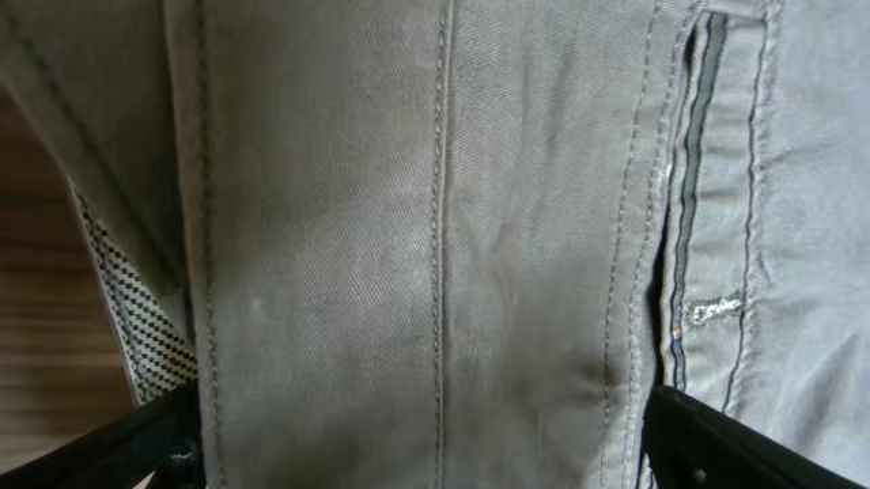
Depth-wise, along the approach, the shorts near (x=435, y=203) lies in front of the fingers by 0.016 metres.
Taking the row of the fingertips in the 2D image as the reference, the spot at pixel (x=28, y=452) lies below it.
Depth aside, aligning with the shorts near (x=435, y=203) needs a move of 0.001 metres right and 0.040 metres up.
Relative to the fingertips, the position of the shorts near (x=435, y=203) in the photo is higher.
